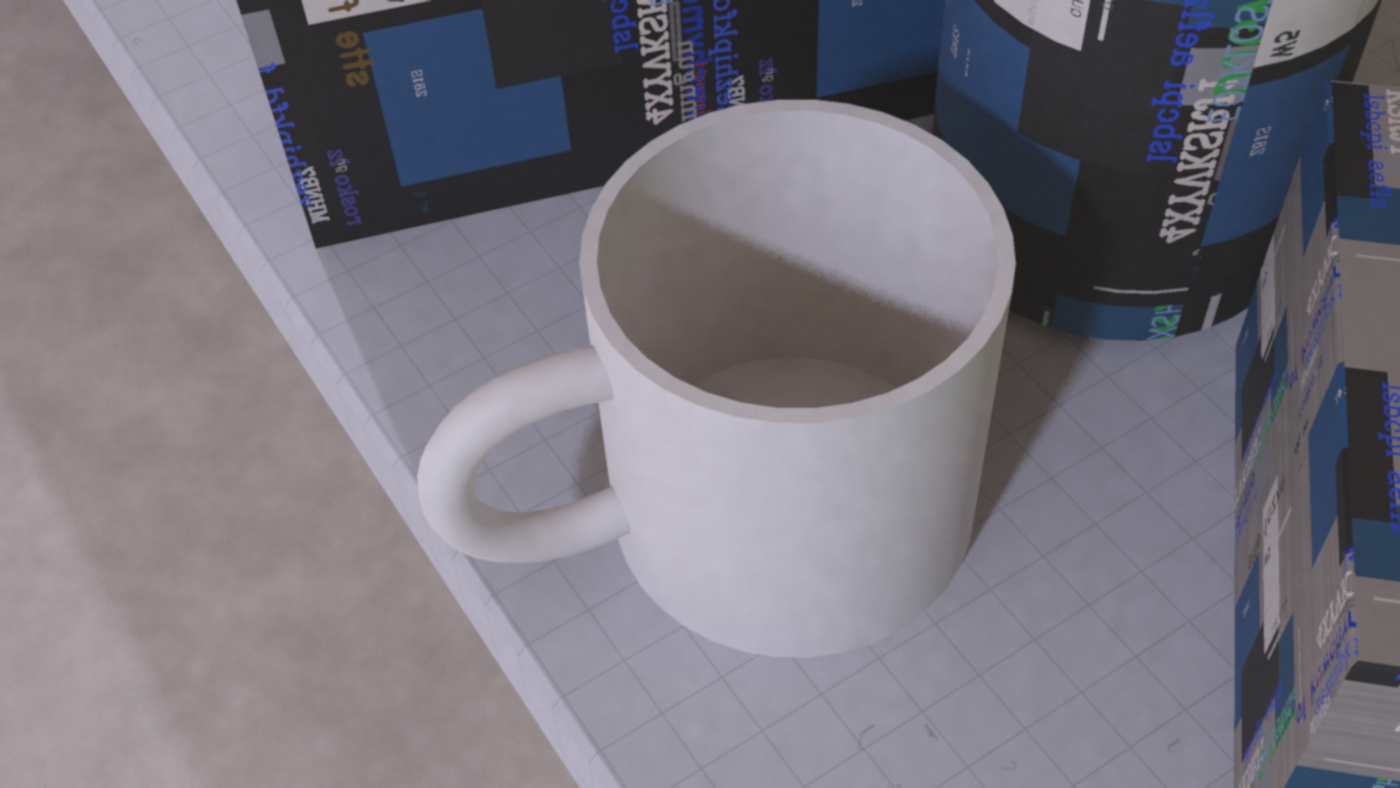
For the surface at <862, 561> versus the surface at <811, 299>, closer to the camera is the surface at <862, 561>.
For the mug at pixel <776, 315> versus the surface at <82, 263>, the deeper object is the surface at <82, 263>.
From where the picture was taken, the surface at <680, 87> is about 15.6 inches away.
Measured from the camera, the surface at <331, 215> is 15.7 inches away.
The estimated depth of the surface at <1086, 319> from the camera is 14.5 inches.
The distance from the camera to the surface at <734, 45> is 15.4 inches.
The Euclidean distance from the surface at <811, 299> to the mug at pixel <776, 315> measures 0.4 inches.
